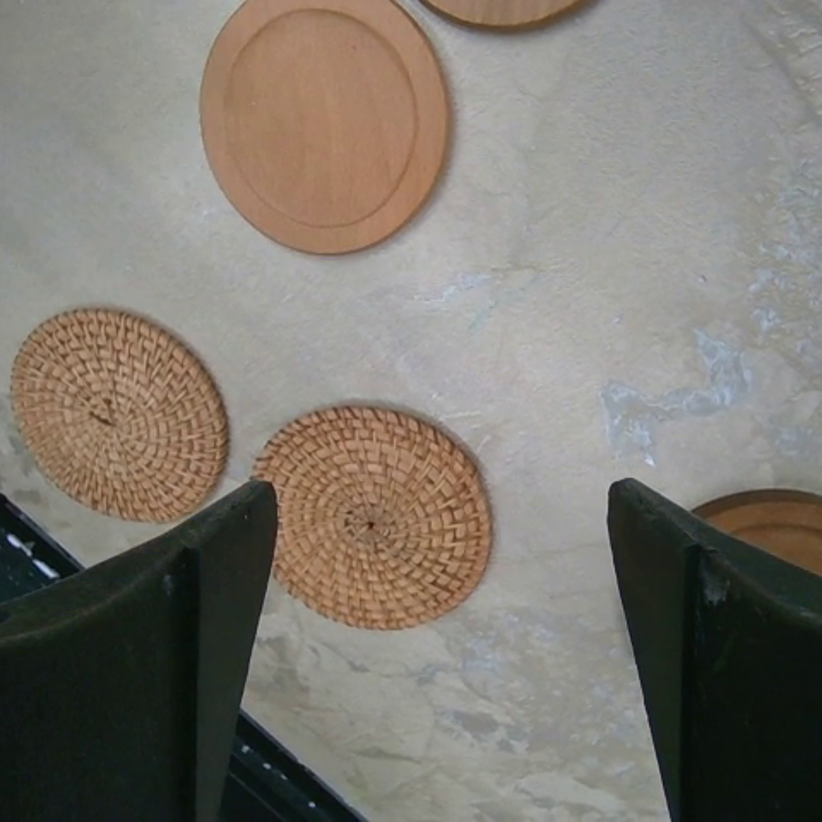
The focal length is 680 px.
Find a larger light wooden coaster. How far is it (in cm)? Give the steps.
Position in the image: (322, 101)
Edges: (202, 126), (447, 126)
Apparent size = 447 - 202 = 245 px
Physical size: about 9.0 cm
Distance from the camera = focal length * physical size / apparent size = 680 * 9.0 / 245 = 25.0 cm
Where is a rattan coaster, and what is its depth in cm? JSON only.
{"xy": [384, 504], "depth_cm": 28.3}
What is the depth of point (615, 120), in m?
0.224
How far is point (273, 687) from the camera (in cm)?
33.6
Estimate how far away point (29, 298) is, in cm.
28.1
